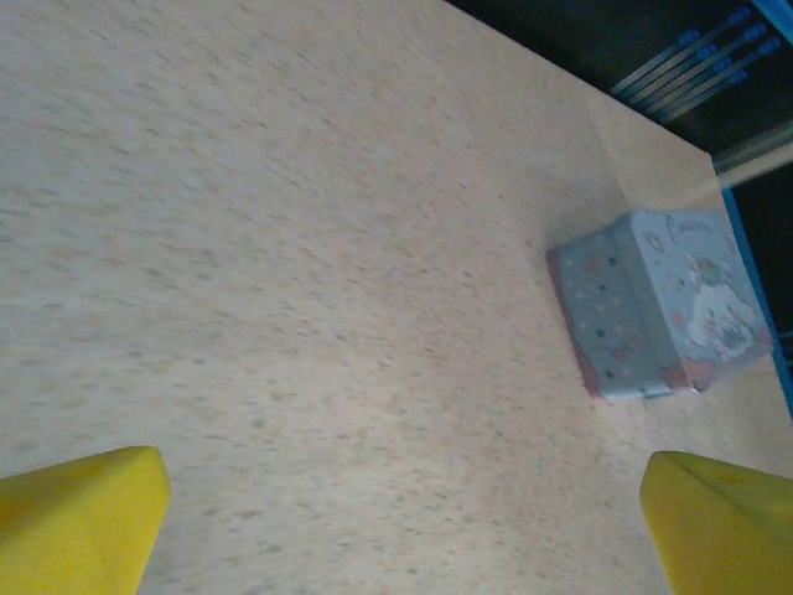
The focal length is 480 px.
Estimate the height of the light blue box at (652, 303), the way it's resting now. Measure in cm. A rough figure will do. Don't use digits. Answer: eight centimetres
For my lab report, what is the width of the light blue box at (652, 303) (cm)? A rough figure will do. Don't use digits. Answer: twelve centimetres
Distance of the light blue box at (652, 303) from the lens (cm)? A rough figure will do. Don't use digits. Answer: thirty-two centimetres
